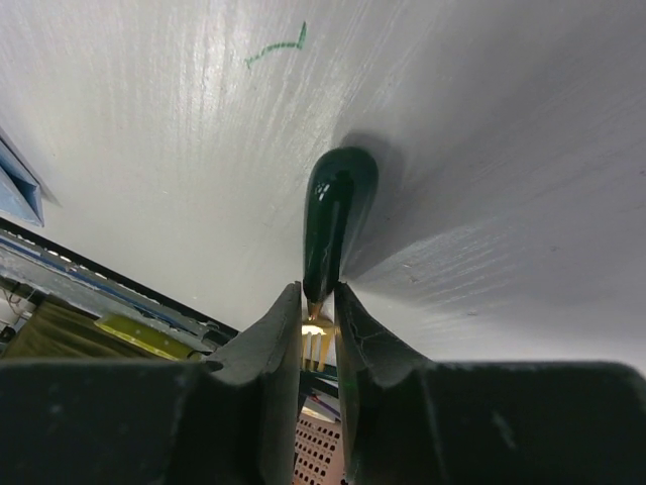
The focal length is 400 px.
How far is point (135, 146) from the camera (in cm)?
11.8
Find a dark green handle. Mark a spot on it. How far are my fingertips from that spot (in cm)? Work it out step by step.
Where the fingertips would meet: at (317, 288), depth: about 14.9 cm
Dark green handle: at (344, 179), depth: about 8.2 cm
Ahead = object depth - fingertip depth = 8.2 - 14.9 = -6.7 cm
Right of the fingertips: about 0.6 cm
Down from the fingertips: about -3.0 cm
Distance = sqrt(ahead^2 + right^2 + down^2) = sqrt((-6.7)^2 + 0.6^2 + (-3.0)^2) = 7.4 cm
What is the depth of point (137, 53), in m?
0.081
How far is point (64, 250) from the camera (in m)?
0.338
